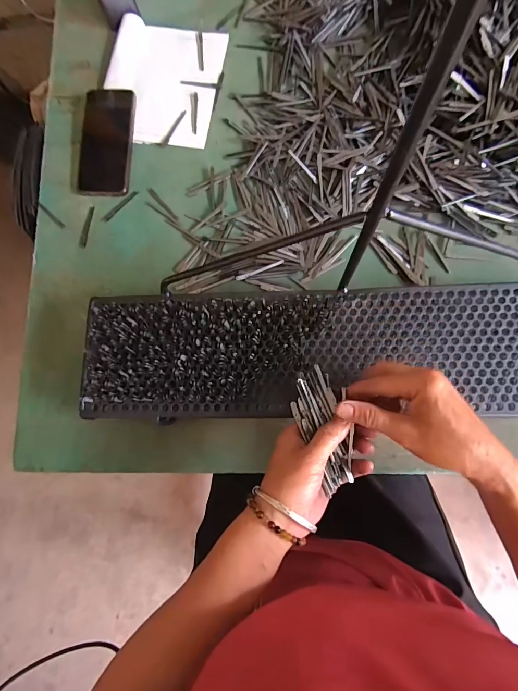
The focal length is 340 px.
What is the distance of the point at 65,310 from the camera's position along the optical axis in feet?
1.59

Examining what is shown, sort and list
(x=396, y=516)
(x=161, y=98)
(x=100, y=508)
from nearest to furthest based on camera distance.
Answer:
(x=396, y=516) → (x=161, y=98) → (x=100, y=508)

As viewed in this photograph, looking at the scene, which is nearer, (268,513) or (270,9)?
(268,513)

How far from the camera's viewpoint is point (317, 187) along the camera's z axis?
479mm

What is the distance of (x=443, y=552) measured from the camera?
413mm

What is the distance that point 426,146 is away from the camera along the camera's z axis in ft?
1.50

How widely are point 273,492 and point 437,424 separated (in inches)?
5.64

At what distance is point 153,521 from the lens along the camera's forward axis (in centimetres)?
98.7

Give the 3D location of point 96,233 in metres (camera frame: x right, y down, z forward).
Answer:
(-0.239, -0.165, 0.508)

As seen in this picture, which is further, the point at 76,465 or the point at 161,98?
the point at 161,98

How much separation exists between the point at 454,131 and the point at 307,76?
0.740ft

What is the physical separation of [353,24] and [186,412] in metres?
0.62

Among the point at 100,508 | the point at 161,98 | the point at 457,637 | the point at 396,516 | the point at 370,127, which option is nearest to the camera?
the point at 457,637

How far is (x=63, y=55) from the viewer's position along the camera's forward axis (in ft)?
1.82

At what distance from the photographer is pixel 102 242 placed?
50.6cm

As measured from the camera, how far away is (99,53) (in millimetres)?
558

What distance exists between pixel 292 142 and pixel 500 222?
0.990 feet

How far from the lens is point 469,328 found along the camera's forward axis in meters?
0.37

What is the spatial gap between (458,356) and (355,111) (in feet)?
1.22

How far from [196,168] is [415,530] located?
0.57 metres

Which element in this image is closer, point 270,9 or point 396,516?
point 396,516

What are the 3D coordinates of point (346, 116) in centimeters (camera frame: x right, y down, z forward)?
(12.4, -32.5, 48.8)

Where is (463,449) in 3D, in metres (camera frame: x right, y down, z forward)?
(0.156, 0.079, 0.263)
